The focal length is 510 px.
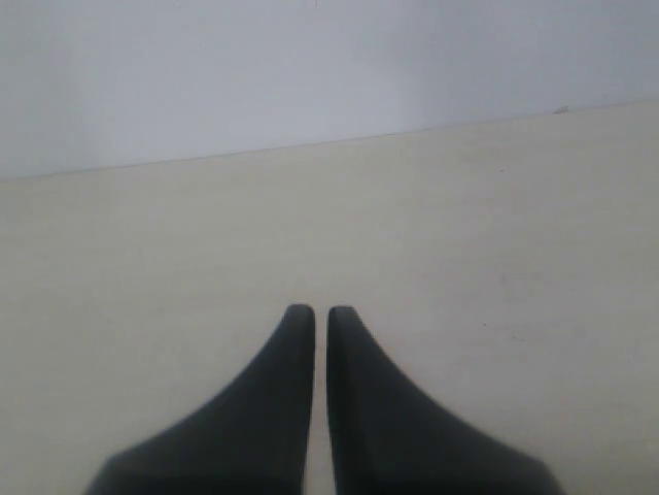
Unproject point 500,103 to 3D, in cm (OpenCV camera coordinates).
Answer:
(23.0, -16.1, 67.8)

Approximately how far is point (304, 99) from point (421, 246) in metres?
0.277

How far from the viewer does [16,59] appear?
0.580 metres

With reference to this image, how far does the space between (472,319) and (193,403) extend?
8.17 inches

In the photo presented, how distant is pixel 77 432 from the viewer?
329mm

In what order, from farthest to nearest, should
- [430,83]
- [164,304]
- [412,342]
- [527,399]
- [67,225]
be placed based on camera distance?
[430,83] > [67,225] > [164,304] > [412,342] > [527,399]

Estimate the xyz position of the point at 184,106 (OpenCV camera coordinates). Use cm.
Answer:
(-17.7, -14.6, 63.1)

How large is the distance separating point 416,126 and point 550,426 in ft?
1.499

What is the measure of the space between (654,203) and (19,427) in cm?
56.0

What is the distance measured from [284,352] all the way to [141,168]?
24.97 inches

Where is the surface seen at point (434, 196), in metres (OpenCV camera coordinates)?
(0.113, -0.030, 0.540)

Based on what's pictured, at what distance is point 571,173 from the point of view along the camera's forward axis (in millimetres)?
556

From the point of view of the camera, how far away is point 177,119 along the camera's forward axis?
640 millimetres

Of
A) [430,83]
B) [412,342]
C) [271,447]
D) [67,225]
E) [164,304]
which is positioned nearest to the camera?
[271,447]

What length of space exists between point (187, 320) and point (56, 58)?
14.71 inches

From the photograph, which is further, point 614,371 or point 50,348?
point 50,348

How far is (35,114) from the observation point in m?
0.622

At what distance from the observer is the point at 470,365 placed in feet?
1.128

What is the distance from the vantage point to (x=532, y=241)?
0.457m

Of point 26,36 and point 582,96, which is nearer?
point 26,36

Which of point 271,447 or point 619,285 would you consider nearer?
point 271,447

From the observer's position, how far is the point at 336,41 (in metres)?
0.602

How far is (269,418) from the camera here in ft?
0.225
